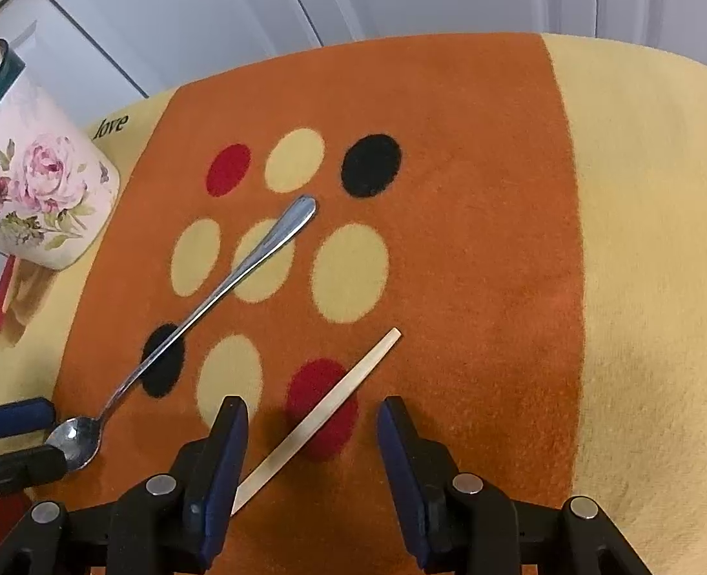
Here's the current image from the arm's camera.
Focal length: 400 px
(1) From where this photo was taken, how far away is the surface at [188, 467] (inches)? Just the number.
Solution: 3.2
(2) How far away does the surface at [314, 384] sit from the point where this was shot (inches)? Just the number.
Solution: 5.4
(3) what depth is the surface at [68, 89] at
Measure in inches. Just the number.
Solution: 22.2
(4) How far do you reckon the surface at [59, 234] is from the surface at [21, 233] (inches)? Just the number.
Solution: 1.0
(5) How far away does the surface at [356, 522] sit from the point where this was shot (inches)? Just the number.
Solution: 4.4
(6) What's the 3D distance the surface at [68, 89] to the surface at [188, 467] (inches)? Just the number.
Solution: 32.7
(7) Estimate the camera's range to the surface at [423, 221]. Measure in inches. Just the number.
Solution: 5.9
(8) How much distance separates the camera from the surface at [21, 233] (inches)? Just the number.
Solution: 7.0
